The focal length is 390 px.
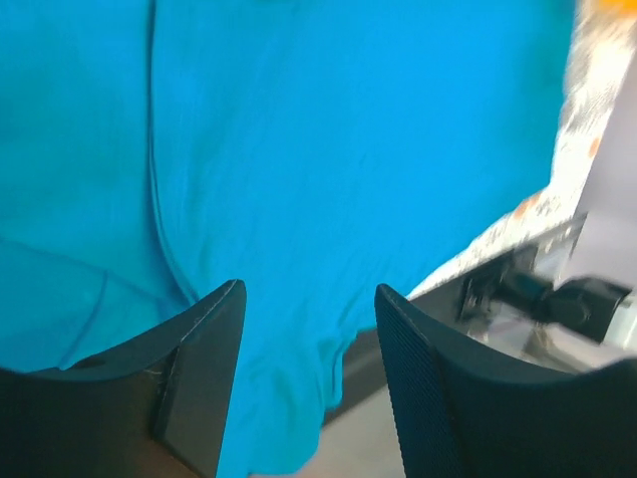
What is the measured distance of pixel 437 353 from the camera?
81 millimetres

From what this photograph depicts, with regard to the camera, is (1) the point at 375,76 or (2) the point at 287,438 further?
(2) the point at 287,438

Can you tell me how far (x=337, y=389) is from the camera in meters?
0.389

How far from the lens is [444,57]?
1.055 ft

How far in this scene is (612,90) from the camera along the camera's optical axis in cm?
59.3

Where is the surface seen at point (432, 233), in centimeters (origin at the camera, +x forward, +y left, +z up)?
(41.1, -11.9, 0.6)

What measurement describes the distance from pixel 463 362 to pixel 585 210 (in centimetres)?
80.6

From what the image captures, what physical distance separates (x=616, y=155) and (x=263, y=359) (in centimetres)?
68.5

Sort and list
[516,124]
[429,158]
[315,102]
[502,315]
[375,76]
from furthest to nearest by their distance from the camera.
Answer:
[502,315] → [516,124] → [429,158] → [375,76] → [315,102]

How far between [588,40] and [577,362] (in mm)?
556

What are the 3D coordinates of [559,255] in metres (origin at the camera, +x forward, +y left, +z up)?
(0.728, -0.444, -0.031)

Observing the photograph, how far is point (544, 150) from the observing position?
1.673 ft

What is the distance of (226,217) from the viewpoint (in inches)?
9.63

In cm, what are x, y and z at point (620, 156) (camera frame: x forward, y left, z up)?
(65.8, -50.2, 13.7)

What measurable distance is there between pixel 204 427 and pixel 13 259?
14.4 centimetres

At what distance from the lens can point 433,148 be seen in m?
0.357

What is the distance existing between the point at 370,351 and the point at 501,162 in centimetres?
25.8

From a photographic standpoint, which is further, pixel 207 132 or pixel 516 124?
pixel 516 124

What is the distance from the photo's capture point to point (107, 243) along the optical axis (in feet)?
0.658

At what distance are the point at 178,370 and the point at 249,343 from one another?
22.8 cm

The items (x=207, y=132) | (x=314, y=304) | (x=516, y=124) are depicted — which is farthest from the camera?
(x=516, y=124)

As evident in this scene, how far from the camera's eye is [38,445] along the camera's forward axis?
43 millimetres

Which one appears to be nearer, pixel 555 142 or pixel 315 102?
pixel 315 102
